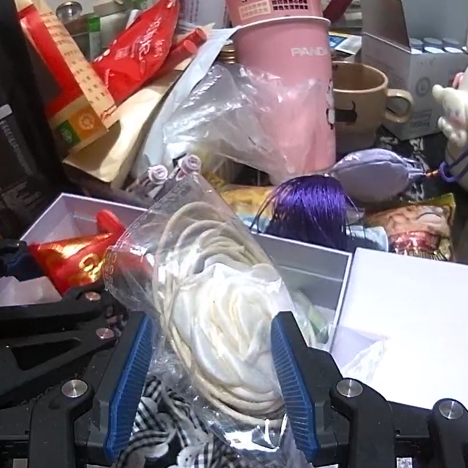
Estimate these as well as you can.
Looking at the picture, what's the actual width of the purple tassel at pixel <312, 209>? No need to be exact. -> I'd say 5 cm.
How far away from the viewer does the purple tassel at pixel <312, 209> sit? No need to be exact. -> The purple tassel at pixel <312, 209> sits about 19 cm away.
